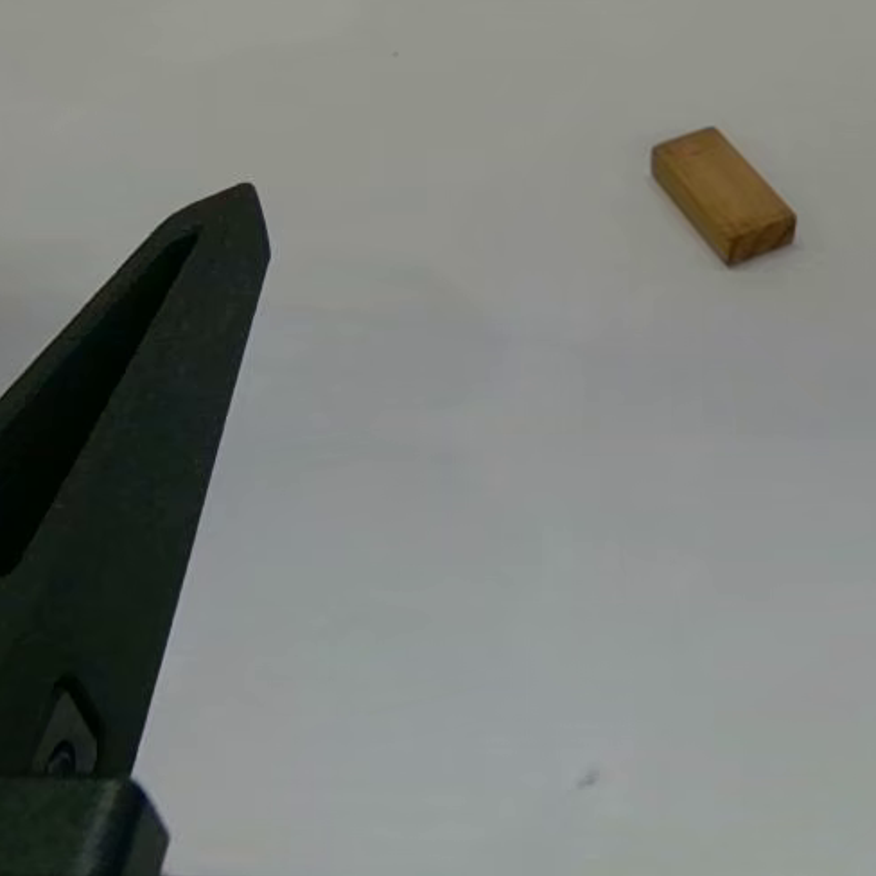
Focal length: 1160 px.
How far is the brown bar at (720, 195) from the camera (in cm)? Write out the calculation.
Physical span ≈ 3.3 cm
Edge pixels: (688, 224), (753, 167)
Span in pixels = √((753 − 688)² + (224 − 167)²) = 86 px
Distance = focal length × physical span ÷ span in pixels = 1160 × 3.3 ÷ 86 = 44.5 cm
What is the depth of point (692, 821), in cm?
28.5
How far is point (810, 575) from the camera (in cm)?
33.4
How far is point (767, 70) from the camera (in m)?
0.52
